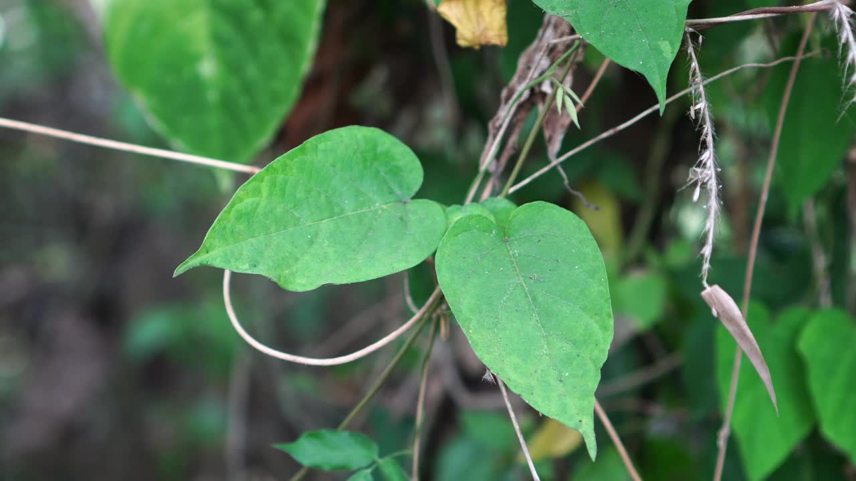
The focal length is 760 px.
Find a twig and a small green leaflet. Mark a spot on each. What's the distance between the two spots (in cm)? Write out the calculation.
Twig: at (645, 115), depth ≈ 23.2 cm
Small green leaflet: at (327, 214), depth ≈ 21.1 cm
Offset across the image ≈ 9.9 cm
Depth offset = 23.2 - 21.1 = 2.1 cm
Straight-line distance = √(offset across the image² + depth offset²) = √(9.9² + 2.1²) = 10.1 cm
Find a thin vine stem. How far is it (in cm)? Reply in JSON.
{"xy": [754, 248], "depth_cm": 27.3}
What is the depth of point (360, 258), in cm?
20.5
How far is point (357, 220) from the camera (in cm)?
21.4
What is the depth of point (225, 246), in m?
0.198
